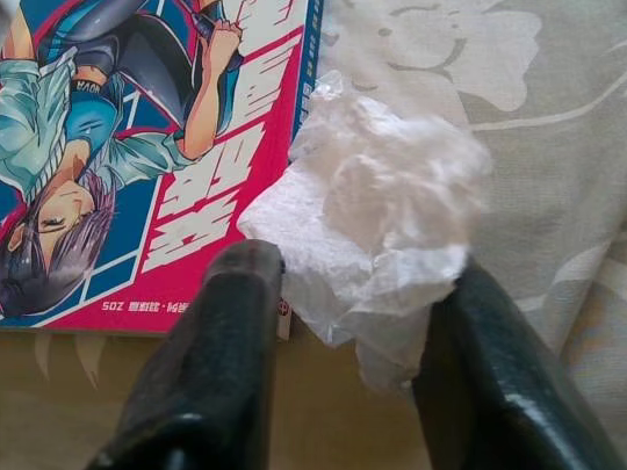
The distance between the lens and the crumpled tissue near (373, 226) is 9.2 cm.
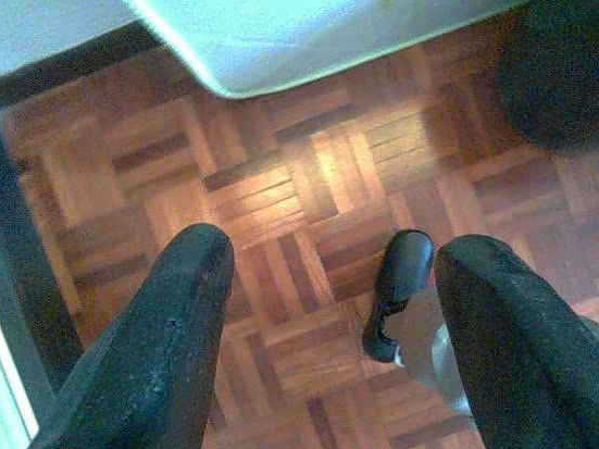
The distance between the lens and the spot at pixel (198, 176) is 66.9 cm.
